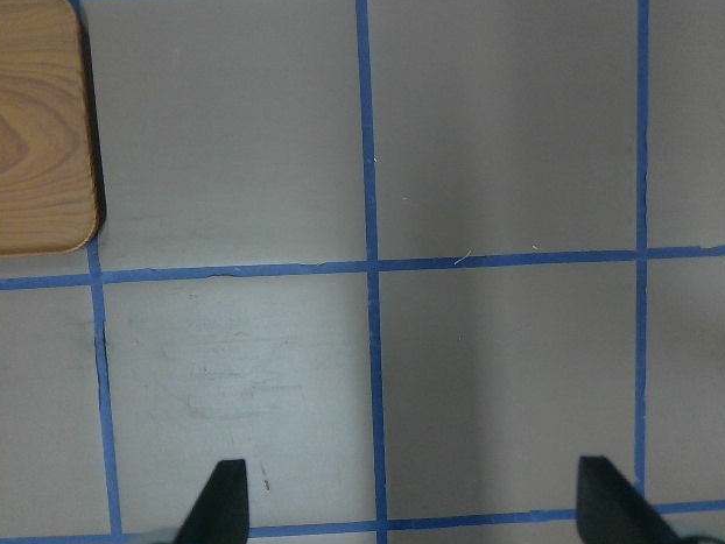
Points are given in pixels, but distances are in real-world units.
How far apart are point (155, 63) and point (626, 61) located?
40.5 cm

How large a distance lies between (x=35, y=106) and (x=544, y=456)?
0.543m

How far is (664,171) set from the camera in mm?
474

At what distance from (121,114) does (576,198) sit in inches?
15.78

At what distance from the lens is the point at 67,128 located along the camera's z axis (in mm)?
461

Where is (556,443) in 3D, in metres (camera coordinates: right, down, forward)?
(0.178, 0.157, 0.492)

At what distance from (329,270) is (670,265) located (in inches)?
12.07

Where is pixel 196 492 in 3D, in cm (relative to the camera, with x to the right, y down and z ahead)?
(-15.1, 20.0, 49.0)

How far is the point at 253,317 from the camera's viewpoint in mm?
479

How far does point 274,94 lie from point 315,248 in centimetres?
13.6

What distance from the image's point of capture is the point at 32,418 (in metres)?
0.482

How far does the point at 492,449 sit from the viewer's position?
0.491 m

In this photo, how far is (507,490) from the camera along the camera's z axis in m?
0.495

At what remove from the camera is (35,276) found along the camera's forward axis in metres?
0.472

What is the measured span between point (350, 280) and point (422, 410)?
5.34 inches

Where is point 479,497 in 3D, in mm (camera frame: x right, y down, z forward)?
(108, 209, 495)

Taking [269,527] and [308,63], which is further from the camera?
[269,527]

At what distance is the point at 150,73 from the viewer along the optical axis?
1.512 ft

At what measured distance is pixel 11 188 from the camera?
465mm

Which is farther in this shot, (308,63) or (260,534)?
(260,534)
